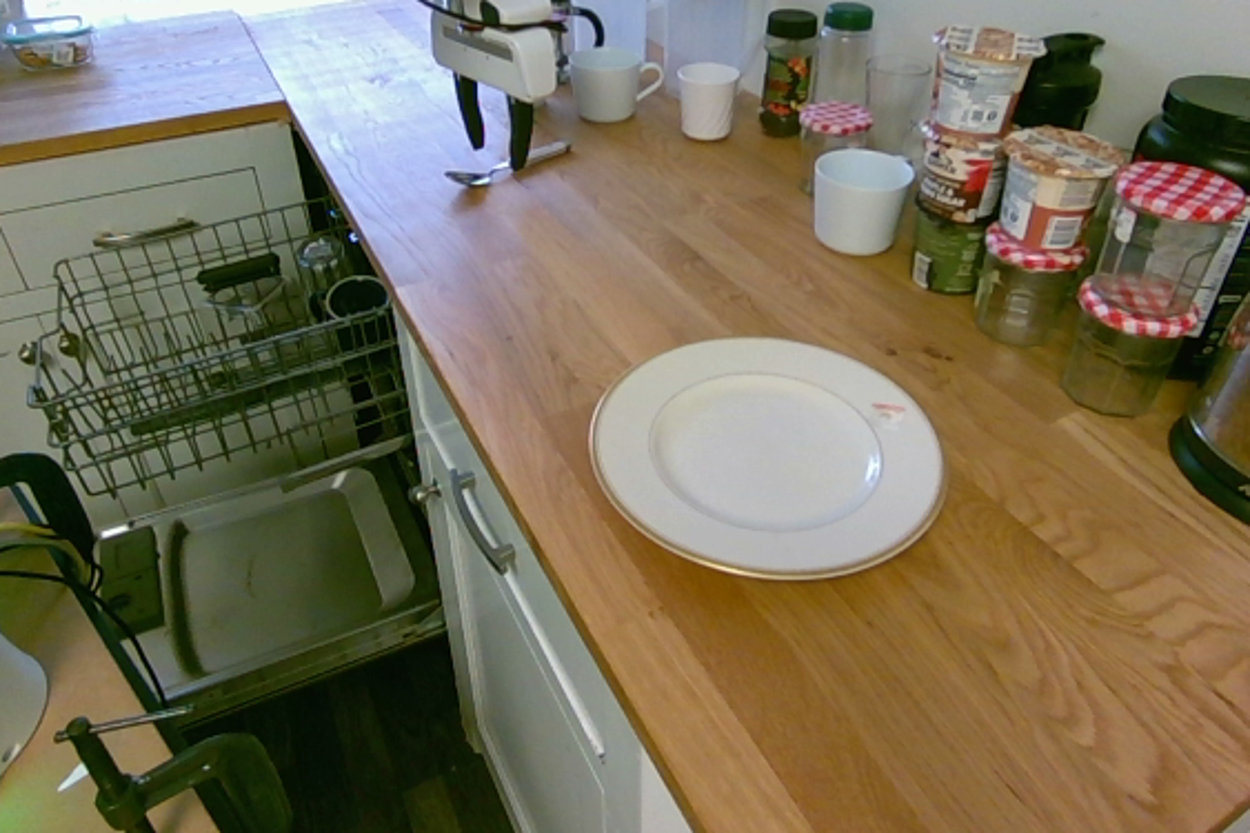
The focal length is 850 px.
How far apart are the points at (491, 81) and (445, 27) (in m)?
0.103
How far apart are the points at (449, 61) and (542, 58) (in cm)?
16.6
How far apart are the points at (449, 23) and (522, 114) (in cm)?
14.1
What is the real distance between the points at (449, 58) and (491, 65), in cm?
9.2
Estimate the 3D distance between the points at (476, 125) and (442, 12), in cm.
13.7
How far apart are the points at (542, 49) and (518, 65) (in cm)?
3.1
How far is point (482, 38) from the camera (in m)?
0.949
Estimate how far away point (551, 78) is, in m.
0.926
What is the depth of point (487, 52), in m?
0.949
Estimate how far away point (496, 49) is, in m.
0.937
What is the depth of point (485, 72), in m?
0.967
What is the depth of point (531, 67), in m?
0.904
